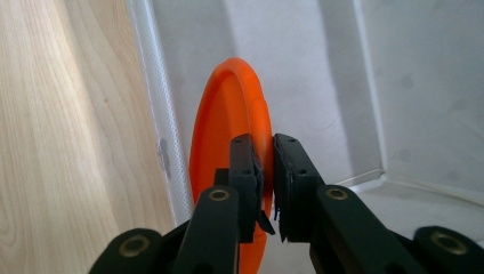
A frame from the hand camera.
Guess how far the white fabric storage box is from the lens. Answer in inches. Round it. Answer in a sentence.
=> The photo places the white fabric storage box at a depth of 13 in.
